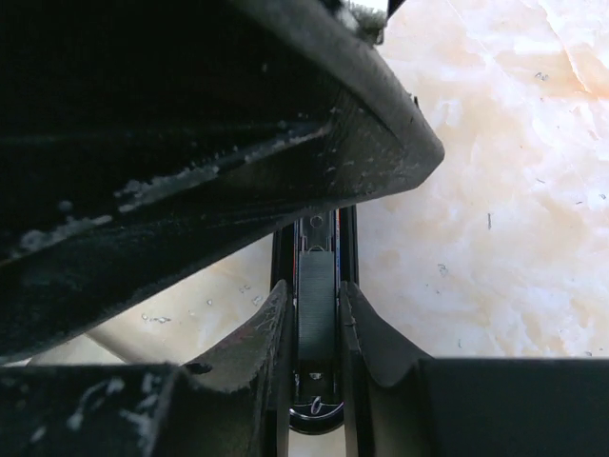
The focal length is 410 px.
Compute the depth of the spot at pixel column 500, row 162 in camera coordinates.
18cm
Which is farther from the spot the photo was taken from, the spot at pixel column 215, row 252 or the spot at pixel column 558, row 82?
the spot at pixel column 558, row 82
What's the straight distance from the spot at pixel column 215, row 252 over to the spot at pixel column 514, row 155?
16cm
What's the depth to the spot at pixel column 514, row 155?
18cm
